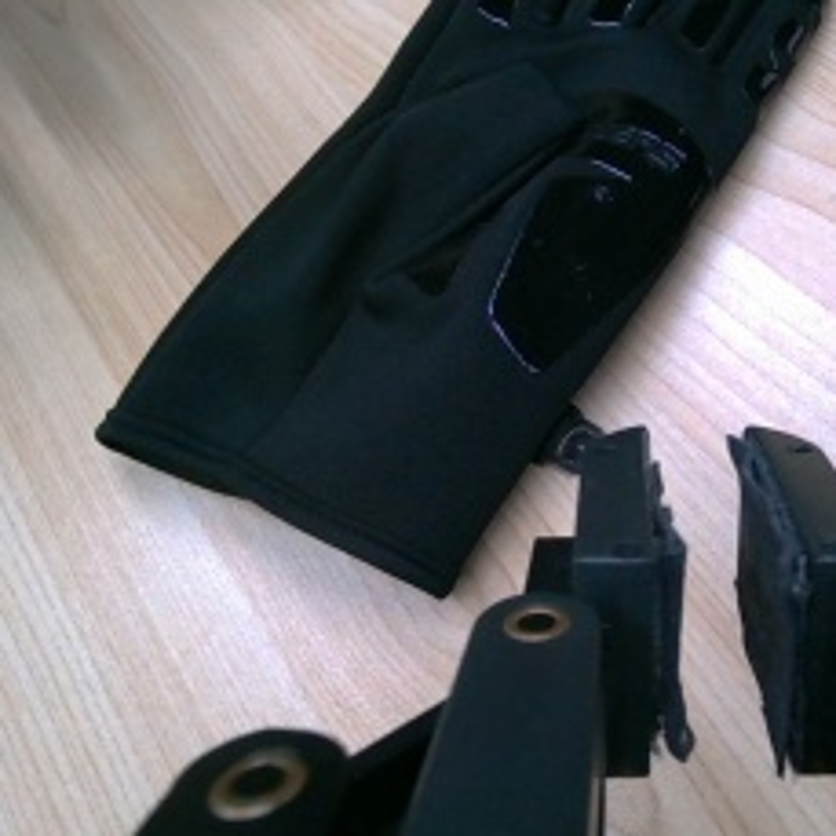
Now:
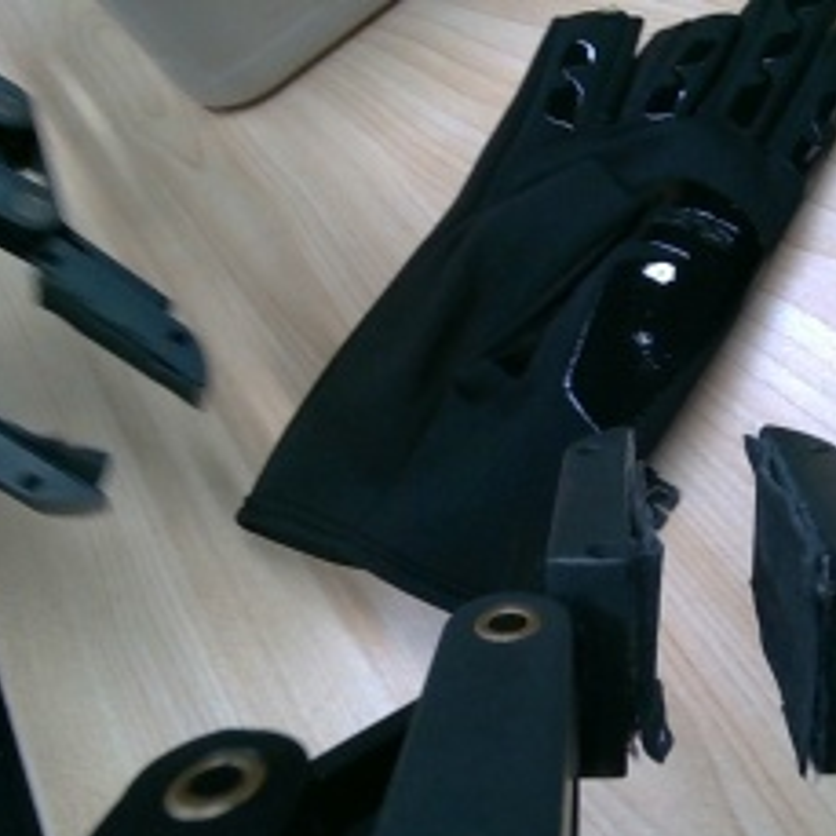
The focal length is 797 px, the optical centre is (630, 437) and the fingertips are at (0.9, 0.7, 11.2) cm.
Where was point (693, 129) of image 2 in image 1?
[643, 41]
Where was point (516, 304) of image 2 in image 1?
[436, 216]
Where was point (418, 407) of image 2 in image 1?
[318, 321]
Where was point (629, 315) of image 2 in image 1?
[563, 239]
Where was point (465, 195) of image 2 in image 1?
[382, 88]
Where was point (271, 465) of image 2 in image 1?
[141, 376]
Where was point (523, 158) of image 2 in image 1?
[452, 54]
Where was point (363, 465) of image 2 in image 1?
[252, 383]
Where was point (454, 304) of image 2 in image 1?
[365, 210]
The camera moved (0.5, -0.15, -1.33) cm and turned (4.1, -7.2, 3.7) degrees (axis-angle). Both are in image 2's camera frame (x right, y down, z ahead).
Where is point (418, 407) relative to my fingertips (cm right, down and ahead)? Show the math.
Same point in image 1: (318, 321)
Lens distortion: small
Without the rotation = (318, 321) rotated by (-4.1, 7.2, -3.7) degrees = (426, 398)
Disparity in y = 398 - 407 = -9 px, too small to triangulate
Depth by eye ≈ 19.7 cm
Right of the camera = (x - centre x) · depth / focal length = (418 - 630) · 19.7 / 797 = -5.2 cm
Down from the camera = (y - centre y) · depth / focal length = (407 - 437) · 19.7 / 797 = -0.7 cm
From the fingertips = (right, down, depth) - fingertips = (-5.2, -0.7, 19.7) - (0.9, 0.7, 11.2) = (-6.1, -1.4, 8.5) cm
Would the fingertips close on that exact spot? no
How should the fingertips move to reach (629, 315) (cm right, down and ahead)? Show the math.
Same point in image 1: (563, 239)
Lens distortion: small
Without the rotation = (563, 239) rotated by (-4.1, 7.2, -3.7) degrees = (653, 301)
Disparity in x = 653 - 629 = 24 px
Pixels from centre = 653 - 630 = 23 px
Depth = (focal length · move right - pixels from centre · move ahead) / disparity = (797 · 0.5 - 23 · (-1.33)) / 24 = (398.5 - (-30.59)) / 24 = 429.09 / 24 = 17.9 cm
Right of the camera = (x - centre x) · depth / focal length = (629 - 630) · 17.9 / 797 = 0.0 cm
Down from the camera = (y - centre y) · depth / focal length = (315 - 437) · 17.9 / 797 = -2.7 cm
From the fingertips = (right, down, depth) - fingertips = (0.0, -2.7, 17.9) - (0.9, 0.7, 11.2) = (-0.9, -3.4, 6.7) cm
Would the fingertips close on that exact spot? no
